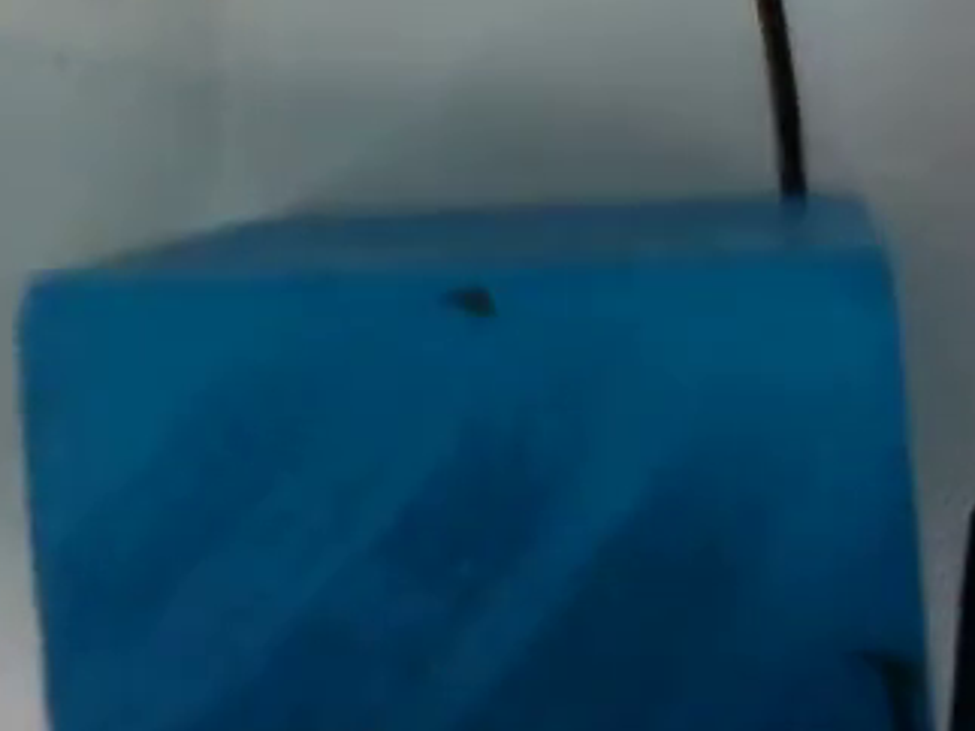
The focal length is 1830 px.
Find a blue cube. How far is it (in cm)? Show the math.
Position in the image: (481, 505)
Edge pixels: (34, 531), (909, 495)
Size in the image = √((909 − 34)² + (531 − 495)²) = 876 px
Physical size ≈ 5.2 cm
Depth = focal length × physical size / size in the image = 1830 × 5.2 / 876 = 10.9 cm
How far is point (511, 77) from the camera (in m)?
0.157
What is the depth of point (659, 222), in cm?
13.3
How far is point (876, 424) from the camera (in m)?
0.105
